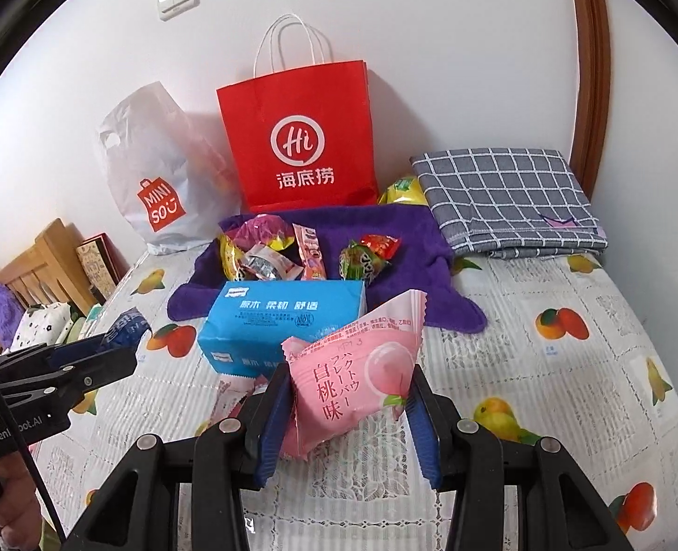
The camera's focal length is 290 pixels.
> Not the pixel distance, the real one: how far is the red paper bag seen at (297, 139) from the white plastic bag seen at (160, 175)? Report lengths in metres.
0.237 metres
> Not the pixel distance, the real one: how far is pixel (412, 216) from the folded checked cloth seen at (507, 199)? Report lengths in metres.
0.175 metres
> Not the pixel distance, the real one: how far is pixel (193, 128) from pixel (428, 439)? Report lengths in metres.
0.541 metres
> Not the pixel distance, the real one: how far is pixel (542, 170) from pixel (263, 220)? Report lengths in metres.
0.512 metres
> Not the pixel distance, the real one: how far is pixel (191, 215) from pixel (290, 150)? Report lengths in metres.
0.205 metres
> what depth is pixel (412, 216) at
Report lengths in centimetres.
43.1 centimetres
